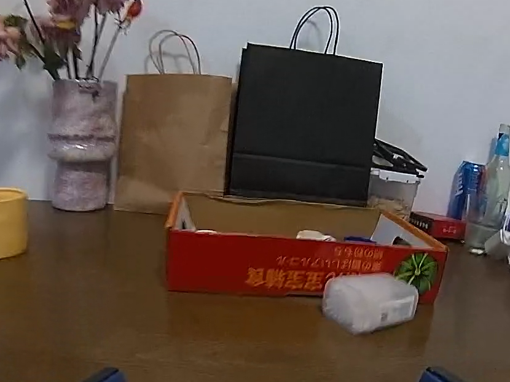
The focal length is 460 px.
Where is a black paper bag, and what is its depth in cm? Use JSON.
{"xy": [305, 113], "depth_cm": 78.0}
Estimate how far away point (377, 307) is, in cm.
43.7
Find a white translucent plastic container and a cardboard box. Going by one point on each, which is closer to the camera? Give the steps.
White translucent plastic container: pixel (363, 304), depth ≈ 43.6 cm
Cardboard box: pixel (237, 245), depth ≈ 48.1 cm
Depths: 43.6 < 48.1
Answer: white translucent plastic container
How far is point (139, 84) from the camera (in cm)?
79.4
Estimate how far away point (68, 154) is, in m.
0.732
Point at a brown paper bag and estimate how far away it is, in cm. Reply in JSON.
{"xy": [176, 115], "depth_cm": 79.9}
